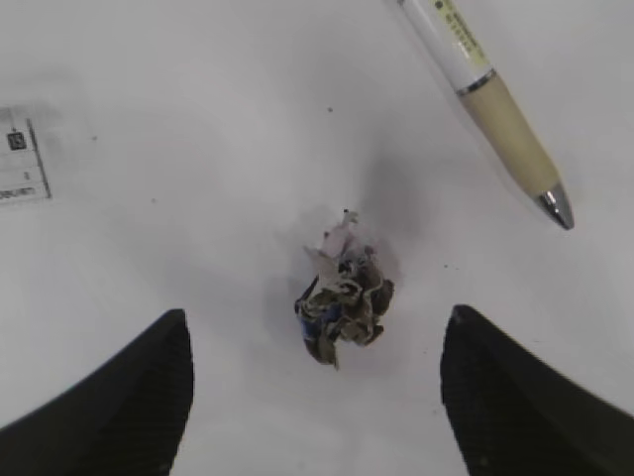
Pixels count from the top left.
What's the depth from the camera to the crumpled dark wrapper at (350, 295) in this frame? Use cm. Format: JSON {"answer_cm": 14.2}
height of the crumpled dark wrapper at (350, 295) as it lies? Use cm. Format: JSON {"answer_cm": 2.5}
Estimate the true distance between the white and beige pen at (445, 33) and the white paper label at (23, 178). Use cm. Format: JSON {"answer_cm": 13.0}
